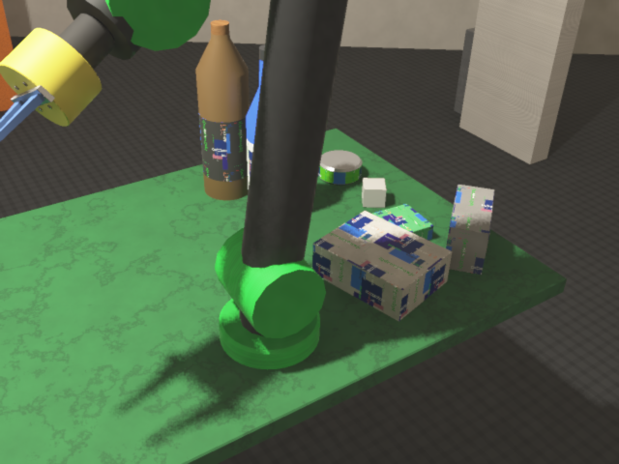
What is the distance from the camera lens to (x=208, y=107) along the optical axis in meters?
1.158

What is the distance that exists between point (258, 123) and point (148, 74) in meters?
3.121

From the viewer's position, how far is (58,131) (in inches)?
122.41

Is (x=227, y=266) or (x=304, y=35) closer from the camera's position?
(x=304, y=35)

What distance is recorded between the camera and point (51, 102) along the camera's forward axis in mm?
641

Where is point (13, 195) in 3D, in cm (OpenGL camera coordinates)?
(-114.0, 14.0, -264.4)

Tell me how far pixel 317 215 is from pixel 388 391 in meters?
0.809

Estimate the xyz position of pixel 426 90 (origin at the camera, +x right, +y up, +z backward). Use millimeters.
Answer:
(612, 745, -3612)

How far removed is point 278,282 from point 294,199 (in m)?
0.106

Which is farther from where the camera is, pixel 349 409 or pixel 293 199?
pixel 349 409

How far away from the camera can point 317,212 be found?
1.228 metres

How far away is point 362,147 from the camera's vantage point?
1.442 m

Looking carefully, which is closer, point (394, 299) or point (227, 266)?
point (227, 266)

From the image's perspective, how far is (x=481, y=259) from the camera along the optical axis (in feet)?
3.507

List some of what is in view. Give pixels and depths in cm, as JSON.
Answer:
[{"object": "cube", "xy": [373, 192], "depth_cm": 122.6}, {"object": "bottle", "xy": [223, 115], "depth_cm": 116.0}]

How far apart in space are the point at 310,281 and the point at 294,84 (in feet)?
0.838

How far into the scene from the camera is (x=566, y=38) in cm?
266.2

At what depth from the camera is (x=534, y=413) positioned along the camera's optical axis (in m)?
1.802
